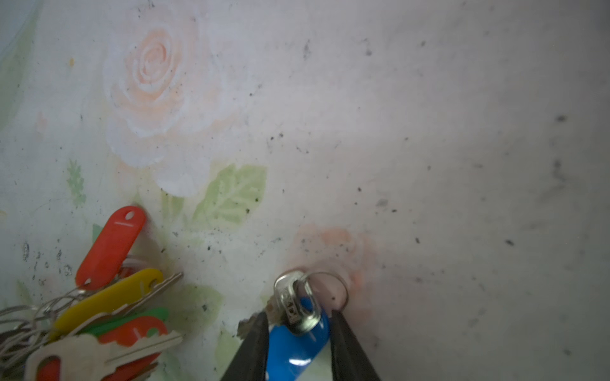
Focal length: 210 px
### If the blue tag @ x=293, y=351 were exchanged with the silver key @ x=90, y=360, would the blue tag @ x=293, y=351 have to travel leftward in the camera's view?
yes

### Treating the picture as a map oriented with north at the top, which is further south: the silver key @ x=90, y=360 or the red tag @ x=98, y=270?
the silver key

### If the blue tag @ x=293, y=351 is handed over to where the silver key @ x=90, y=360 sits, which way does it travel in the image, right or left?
left

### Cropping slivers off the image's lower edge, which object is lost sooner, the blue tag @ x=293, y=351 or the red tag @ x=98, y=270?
the blue tag

